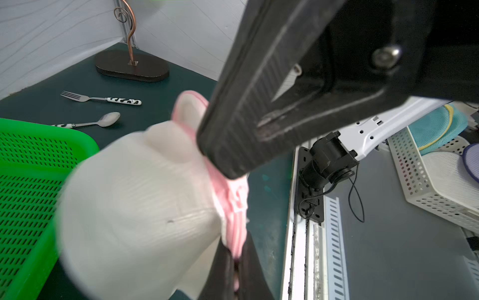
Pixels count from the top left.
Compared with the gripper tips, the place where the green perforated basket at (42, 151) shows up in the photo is higher.
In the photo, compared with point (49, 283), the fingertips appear higher.
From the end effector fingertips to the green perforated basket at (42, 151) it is 393 mm.
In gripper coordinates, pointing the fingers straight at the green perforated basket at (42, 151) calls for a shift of 338 mm left and 54 mm down.
